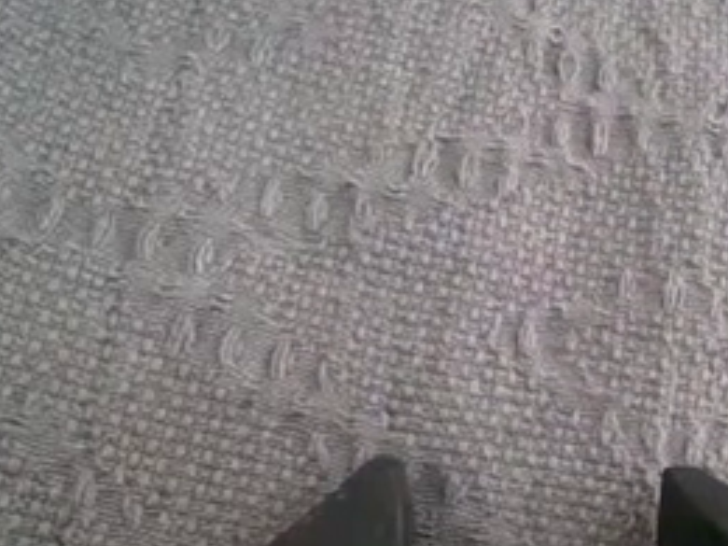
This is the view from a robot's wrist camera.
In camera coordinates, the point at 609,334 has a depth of 0.117 m.
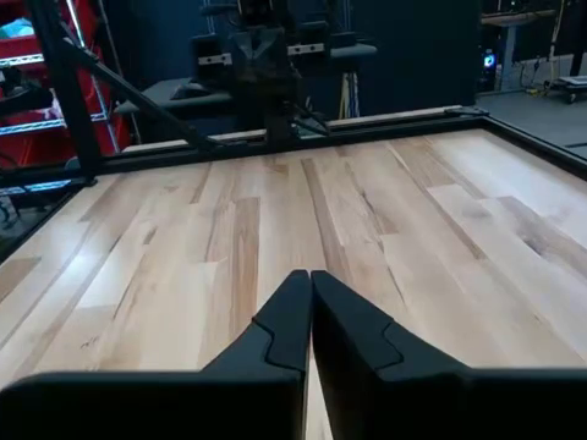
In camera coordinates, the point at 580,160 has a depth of 0.512 m.
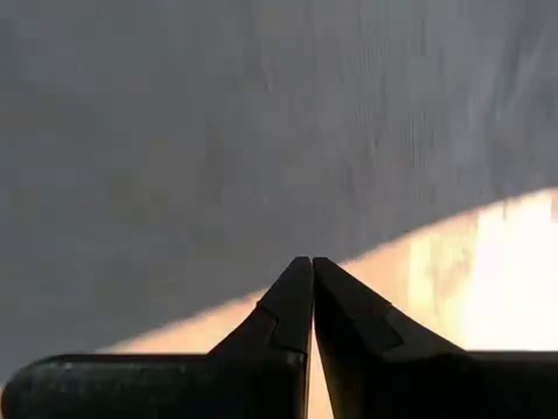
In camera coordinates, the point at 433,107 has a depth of 0.170 m.
